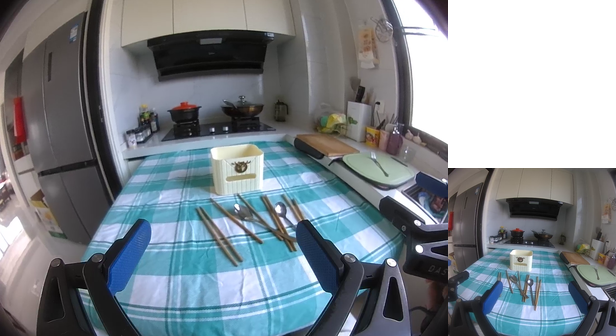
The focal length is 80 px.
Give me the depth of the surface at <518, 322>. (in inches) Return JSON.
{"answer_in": 8}
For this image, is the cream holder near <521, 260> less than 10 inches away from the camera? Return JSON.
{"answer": false}
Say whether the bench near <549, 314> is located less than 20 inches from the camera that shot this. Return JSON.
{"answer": true}
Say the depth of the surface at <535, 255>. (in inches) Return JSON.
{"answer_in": 35}
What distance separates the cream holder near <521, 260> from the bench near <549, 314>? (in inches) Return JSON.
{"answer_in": 15}
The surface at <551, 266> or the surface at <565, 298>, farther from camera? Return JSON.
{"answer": "surface at <551, 266>"}
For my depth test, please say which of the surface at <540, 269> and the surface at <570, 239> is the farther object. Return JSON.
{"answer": "surface at <570, 239>"}
